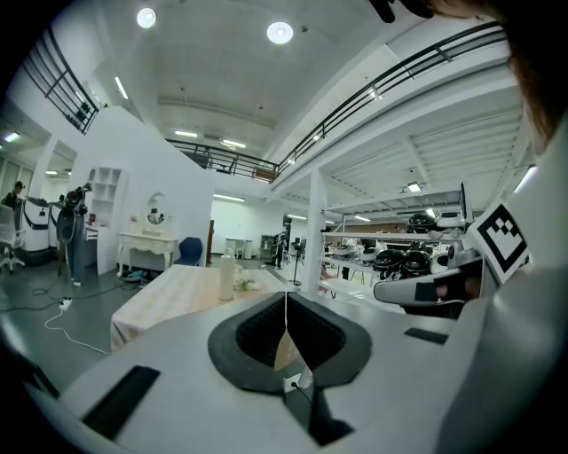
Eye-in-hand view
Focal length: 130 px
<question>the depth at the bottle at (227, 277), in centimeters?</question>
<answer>49.0 centimeters.</answer>
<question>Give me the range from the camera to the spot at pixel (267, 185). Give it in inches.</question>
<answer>179.3 inches.</answer>
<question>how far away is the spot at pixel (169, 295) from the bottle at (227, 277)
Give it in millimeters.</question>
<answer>258 millimeters.</answer>
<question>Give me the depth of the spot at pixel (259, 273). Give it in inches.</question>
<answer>37.3 inches.</answer>
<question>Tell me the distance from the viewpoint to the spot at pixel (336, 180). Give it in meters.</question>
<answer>3.118 meters.</answer>
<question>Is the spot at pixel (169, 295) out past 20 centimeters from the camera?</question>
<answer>Yes.</answer>
